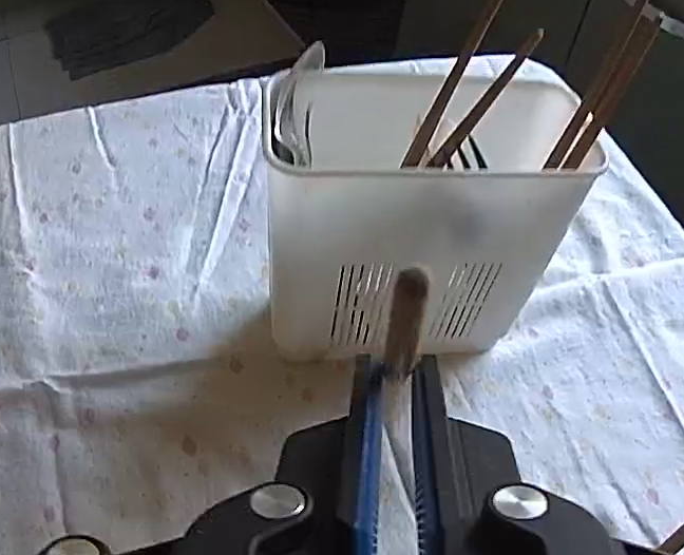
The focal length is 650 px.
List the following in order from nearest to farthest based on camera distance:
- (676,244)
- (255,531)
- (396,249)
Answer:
(255,531)
(396,249)
(676,244)

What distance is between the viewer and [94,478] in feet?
1.036

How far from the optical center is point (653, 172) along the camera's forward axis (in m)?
0.793

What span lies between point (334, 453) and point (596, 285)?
361mm

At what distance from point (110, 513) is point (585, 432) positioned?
0.268m

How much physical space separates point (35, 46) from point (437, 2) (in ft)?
4.014

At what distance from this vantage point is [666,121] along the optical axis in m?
0.737

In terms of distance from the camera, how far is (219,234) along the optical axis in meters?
0.419

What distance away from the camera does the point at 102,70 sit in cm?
161.2

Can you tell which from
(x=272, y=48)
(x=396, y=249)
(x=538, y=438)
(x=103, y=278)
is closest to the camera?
(x=396, y=249)

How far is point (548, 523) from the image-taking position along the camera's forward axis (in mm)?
75

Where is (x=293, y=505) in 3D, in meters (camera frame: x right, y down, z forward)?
(-0.007, 0.031, 0.084)

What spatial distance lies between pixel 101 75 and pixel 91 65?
0.056 m

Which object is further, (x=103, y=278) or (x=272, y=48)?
(x=272, y=48)

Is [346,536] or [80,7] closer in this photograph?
[346,536]

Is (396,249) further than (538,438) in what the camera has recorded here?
No

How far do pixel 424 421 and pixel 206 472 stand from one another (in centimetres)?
25.0

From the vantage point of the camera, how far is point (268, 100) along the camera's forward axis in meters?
0.260

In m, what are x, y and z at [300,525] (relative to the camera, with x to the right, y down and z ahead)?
(-0.006, 0.033, 0.082)

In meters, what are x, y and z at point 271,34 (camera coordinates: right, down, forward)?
(-0.208, -0.688, 1.758)

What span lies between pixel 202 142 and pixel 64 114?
122 millimetres

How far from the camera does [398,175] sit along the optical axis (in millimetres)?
245

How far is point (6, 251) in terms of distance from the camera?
0.393 m
